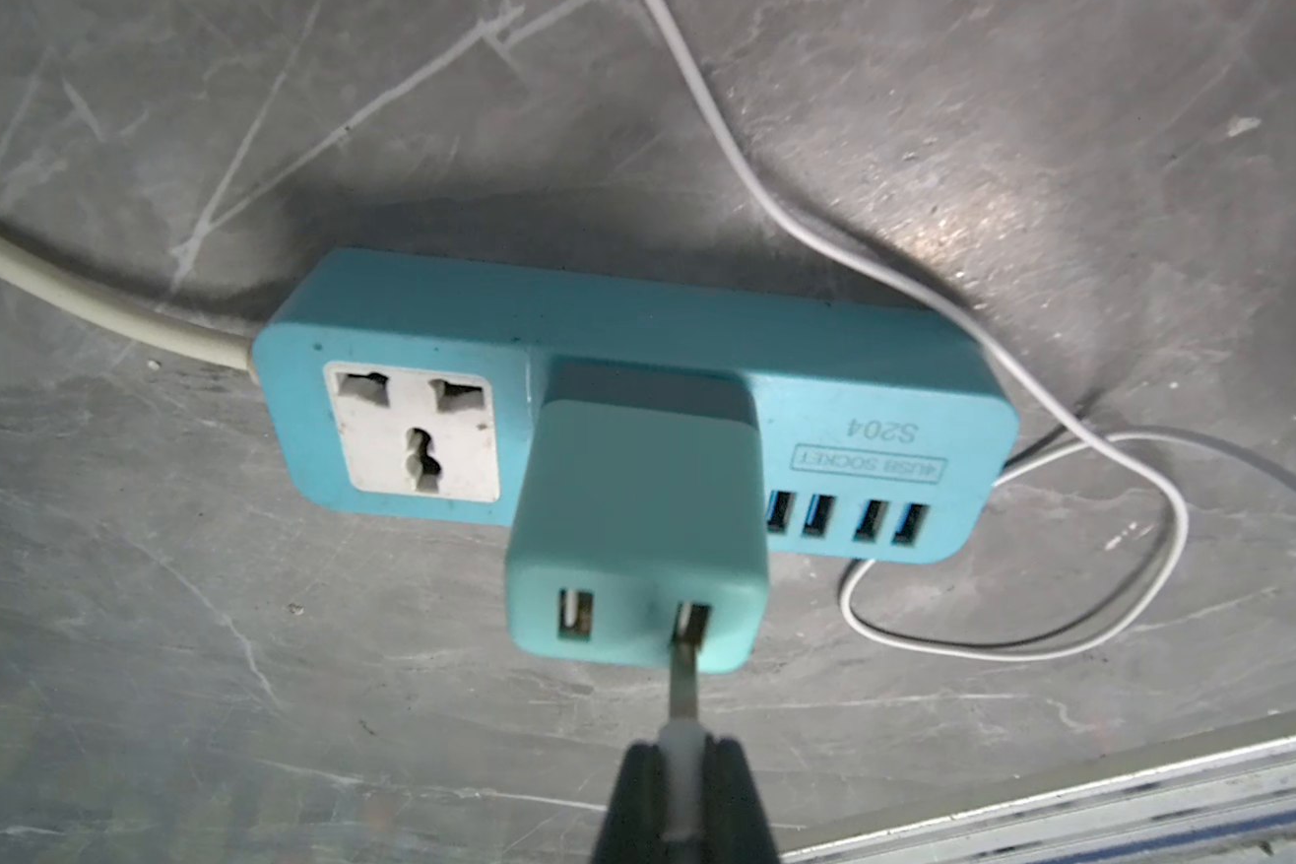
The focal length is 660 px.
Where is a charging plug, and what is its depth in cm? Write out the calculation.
Position in the image: (640, 544)
Edges: (628, 664), (658, 370)
Span in the image = sqrt((658 - 628)**2 + (664 - 370)**2) = 296 px
Physical span ~ 4.9 cm
Depth = focal length * physical span / span in the image = 660 * 4.9 / 296 = 10.9 cm
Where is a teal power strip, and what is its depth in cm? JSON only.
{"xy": [883, 412], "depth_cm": 13.6}
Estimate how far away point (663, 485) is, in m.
0.109
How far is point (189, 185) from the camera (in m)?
0.144
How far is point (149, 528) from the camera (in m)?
0.205
